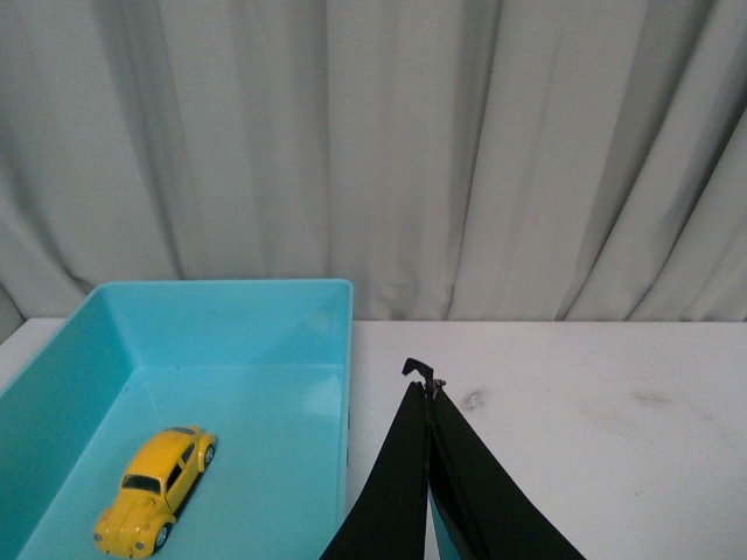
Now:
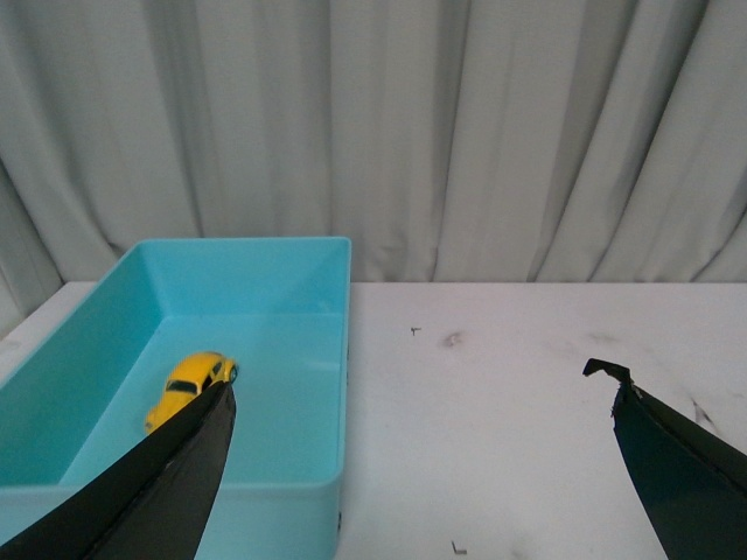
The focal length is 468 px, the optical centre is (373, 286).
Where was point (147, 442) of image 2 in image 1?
on the gripper
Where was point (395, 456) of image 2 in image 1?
hidden
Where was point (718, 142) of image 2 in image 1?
out of view
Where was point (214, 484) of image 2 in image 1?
on the gripper
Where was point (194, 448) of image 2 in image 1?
on the gripper
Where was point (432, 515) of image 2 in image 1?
out of view
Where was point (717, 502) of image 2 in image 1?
on the gripper
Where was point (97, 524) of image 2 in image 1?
on the gripper
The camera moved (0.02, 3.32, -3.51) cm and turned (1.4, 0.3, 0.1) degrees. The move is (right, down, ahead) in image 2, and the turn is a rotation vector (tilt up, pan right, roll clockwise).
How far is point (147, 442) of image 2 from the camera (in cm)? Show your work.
In image 1: it moves with the camera, so can't triangulate
Depth ≈ 7.8 cm
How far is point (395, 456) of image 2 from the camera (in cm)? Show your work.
In image 1: hidden, so can't triangulate
Depth ≈ 39.3 cm
